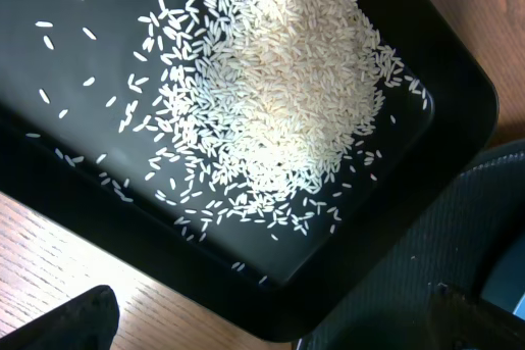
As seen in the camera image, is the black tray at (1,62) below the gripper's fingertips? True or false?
False.
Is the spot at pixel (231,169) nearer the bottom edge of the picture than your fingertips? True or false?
False.
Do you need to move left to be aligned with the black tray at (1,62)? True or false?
true
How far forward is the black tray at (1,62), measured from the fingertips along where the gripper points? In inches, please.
Approx. 3.8 inches.
